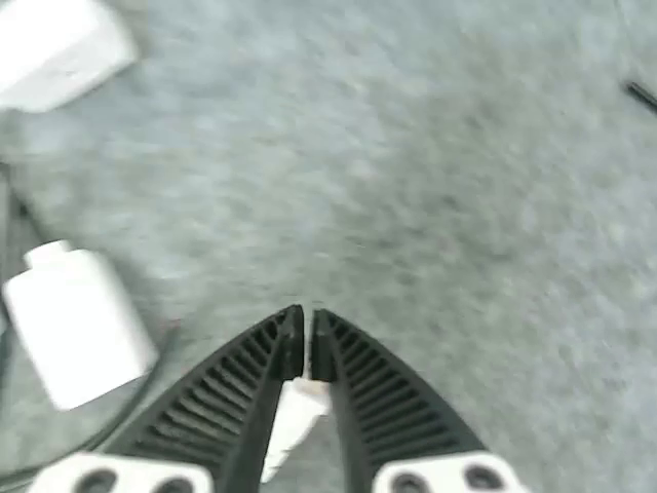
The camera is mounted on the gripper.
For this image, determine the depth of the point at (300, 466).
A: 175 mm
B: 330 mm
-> A
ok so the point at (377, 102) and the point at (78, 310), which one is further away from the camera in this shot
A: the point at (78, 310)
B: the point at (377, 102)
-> B
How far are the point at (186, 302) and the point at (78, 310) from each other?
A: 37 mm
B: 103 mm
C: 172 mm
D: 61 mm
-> A
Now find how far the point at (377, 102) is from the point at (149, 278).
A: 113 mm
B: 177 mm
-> A
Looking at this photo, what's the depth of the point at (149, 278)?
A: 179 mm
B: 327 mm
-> A
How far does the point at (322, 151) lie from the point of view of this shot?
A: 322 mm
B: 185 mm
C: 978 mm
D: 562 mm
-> B
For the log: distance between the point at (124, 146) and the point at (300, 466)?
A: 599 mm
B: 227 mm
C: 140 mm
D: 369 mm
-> C
